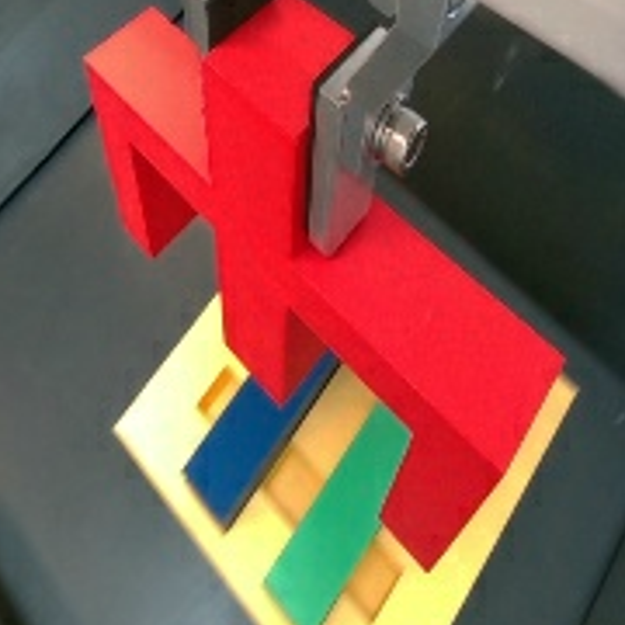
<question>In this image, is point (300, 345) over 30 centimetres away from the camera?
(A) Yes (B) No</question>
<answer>B</answer>
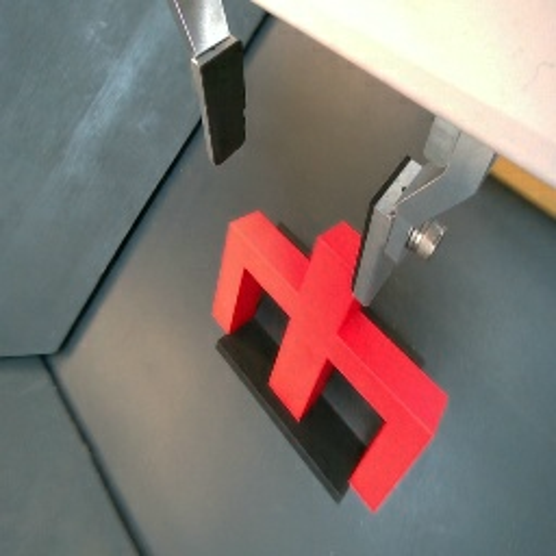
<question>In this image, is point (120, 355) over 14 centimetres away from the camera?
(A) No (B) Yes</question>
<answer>B</answer>
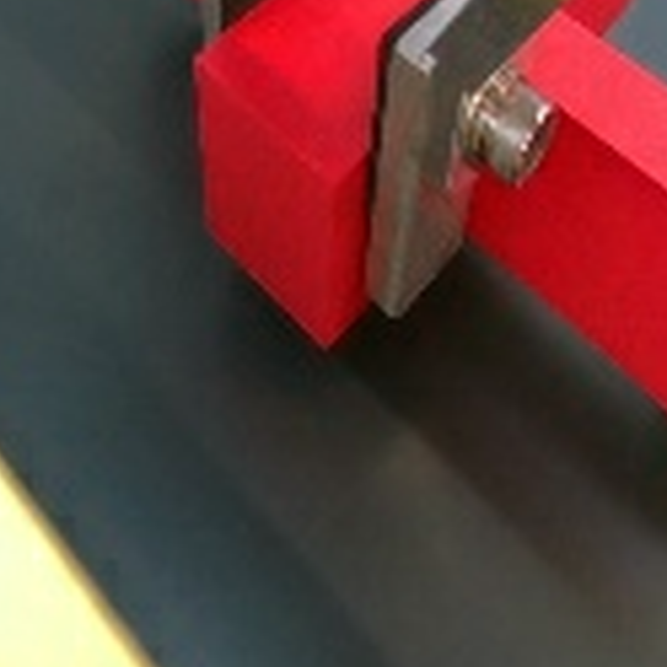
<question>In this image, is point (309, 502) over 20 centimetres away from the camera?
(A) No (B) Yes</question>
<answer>A</answer>
